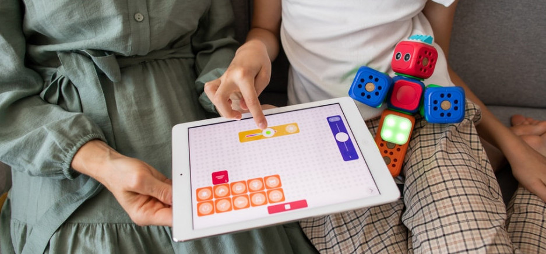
Input: Can you estimate how wide the blue cube with dots at pixel x=370, y=87 actually is? I need it in millimeters.
Output: I'd say 47 mm.
Input: how long the white tablet in real life
I need it in millimeters.
Output: About 221 mm.
Input: Wider than 33 mm? I mean the red cube with eyes at pixel x=414, y=59. True or false?
Output: true
